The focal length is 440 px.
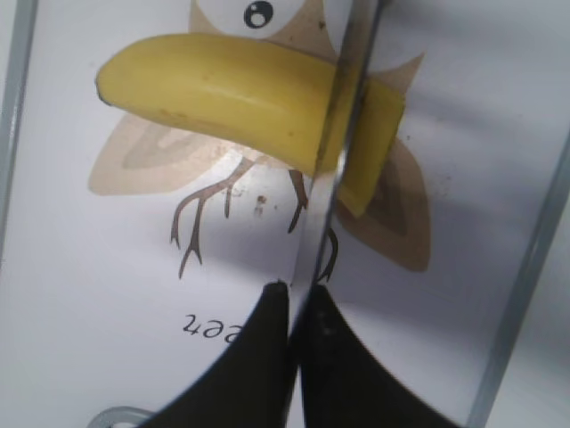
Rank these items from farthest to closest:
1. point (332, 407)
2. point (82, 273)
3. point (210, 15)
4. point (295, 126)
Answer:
point (82, 273) → point (210, 15) → point (295, 126) → point (332, 407)

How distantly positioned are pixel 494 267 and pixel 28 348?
0.20 metres

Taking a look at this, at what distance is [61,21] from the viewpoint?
0.520ft

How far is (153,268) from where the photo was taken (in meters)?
0.18

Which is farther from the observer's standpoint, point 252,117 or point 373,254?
point 373,254

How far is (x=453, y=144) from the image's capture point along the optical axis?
16.4cm

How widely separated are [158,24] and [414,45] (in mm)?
92

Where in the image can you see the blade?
[334, 170]

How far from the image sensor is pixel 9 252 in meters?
0.18

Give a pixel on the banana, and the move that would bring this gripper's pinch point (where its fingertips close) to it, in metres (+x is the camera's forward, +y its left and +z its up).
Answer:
(223, 94), offset (0.013, 0.022, 0.065)

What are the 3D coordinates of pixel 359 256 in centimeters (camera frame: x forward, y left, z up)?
(17.4, -2.9, -2.2)

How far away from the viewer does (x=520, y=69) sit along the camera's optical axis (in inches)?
6.27

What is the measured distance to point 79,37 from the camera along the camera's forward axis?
0.524ft

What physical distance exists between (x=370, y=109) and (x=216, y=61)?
4.8 cm

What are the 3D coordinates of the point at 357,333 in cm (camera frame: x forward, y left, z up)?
(18.1, -2.9, -5.5)

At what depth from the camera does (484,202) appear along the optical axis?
0.554 ft

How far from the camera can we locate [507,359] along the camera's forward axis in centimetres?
18.5

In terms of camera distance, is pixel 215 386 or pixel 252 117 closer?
pixel 215 386

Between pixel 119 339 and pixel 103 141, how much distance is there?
0.08 m
